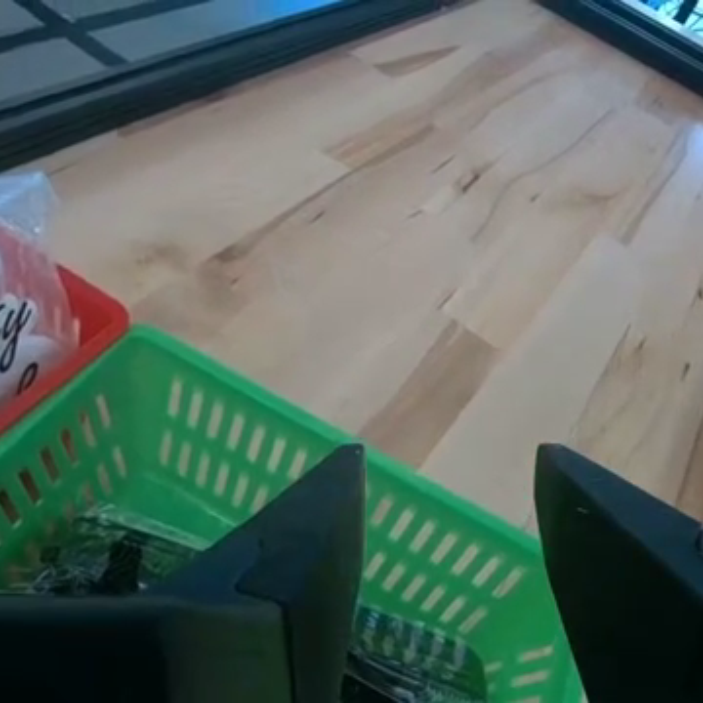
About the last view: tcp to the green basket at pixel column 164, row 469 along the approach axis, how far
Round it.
9 centimeters
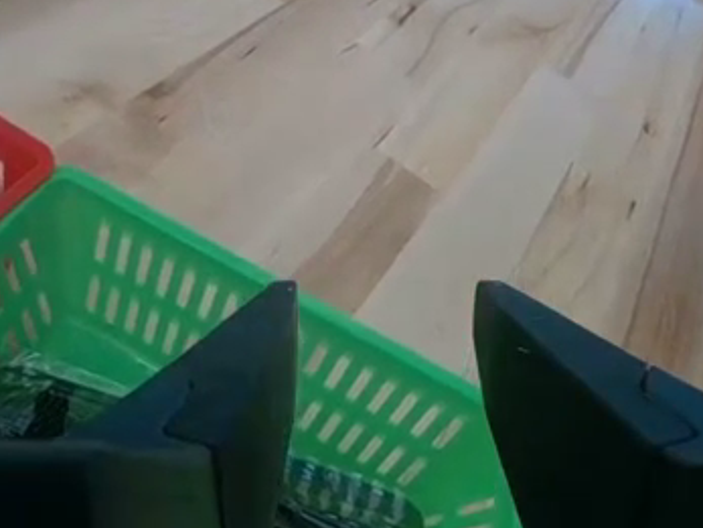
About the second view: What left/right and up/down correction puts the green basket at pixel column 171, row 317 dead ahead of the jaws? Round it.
left by 6 centimeters / down by 5 centimeters
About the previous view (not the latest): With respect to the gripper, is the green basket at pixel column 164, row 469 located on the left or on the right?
left
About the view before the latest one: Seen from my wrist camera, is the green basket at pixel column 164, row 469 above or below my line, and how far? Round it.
down by 5 centimeters
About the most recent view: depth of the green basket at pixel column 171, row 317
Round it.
20 centimeters
